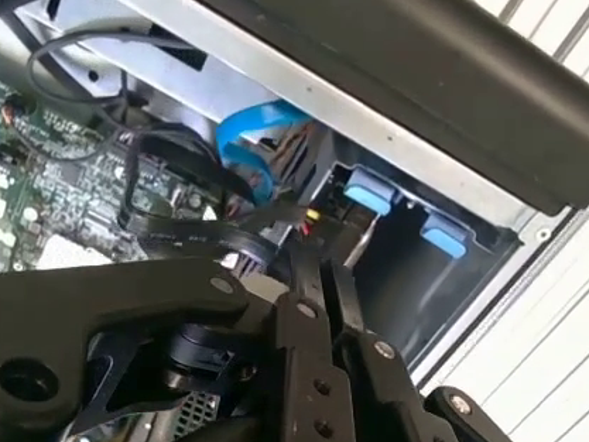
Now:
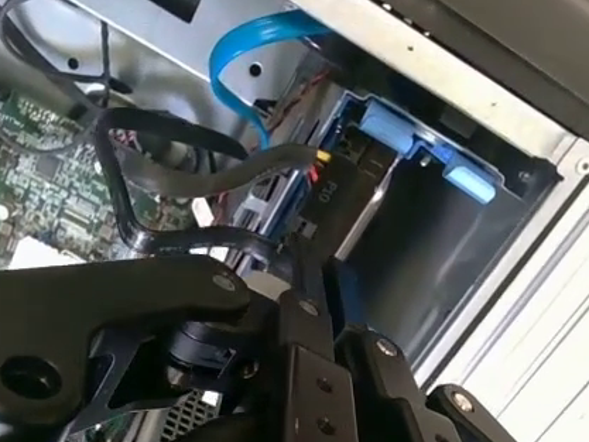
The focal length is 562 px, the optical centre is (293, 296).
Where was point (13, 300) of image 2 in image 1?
on the gripper
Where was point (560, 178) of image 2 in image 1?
[521, 243]
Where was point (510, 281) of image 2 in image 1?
[477, 324]
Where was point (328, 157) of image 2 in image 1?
[317, 216]
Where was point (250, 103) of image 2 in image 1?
[255, 141]
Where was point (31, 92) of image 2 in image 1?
[55, 105]
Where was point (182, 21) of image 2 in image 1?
[193, 69]
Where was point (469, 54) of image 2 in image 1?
[441, 143]
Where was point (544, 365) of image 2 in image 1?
[533, 353]
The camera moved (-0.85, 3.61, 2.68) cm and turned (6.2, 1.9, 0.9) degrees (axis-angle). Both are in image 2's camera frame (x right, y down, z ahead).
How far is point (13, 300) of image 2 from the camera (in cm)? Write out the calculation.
In image 1: it moves with the camera, so can't triangulate
Estimated depth ≈ 8.1 cm
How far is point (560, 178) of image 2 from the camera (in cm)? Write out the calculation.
In image 1: (521, 243)
Lens distortion: small
Corrected for the turn = (521, 243) rotated by (-6.2, -1.9, -0.9) degrees = (498, 301)
Disparity in y = 301 - 178 = 123 px
Pixels from centre = 301 - 296 = 5 px
Depth = (focal length × move down - pixels from centre × move ahead) / disparity = (562 × 3.61 - 5 × 2.68) / 123 = (2028.82 - 13.4) / 123 = 2015.42 / 123 = 16.4 cm
